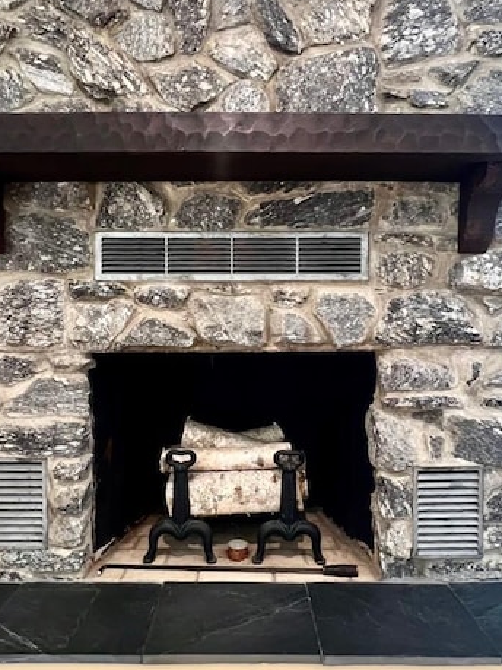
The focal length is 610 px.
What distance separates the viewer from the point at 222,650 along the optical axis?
1.36 m

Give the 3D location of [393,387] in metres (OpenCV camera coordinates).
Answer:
(0.39, 0.15, 1.69)

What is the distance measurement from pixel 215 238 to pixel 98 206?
0.33 meters

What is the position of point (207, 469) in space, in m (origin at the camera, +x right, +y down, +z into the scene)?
(-0.13, 0.40, 1.82)

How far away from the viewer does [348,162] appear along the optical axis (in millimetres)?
1484

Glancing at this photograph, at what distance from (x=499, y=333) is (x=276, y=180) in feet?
2.41

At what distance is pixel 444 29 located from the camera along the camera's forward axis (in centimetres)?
164

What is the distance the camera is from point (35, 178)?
162 centimetres

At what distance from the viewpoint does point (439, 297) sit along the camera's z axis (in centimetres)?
168

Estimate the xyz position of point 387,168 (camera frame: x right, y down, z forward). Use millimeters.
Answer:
(338, -412, 1540)

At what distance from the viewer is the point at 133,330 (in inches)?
65.6

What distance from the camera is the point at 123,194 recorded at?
65.1 inches

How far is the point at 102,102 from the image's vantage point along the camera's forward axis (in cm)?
163

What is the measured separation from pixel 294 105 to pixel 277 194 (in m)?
0.23

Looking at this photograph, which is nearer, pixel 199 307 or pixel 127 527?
pixel 199 307

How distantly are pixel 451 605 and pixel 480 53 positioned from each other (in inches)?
56.9

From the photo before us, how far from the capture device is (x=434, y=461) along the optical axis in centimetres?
169

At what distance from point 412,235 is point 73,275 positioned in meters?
0.93

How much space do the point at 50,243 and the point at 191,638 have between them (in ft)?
3.50

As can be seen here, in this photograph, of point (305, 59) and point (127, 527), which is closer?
point (305, 59)

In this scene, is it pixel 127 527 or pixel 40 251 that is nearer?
pixel 40 251
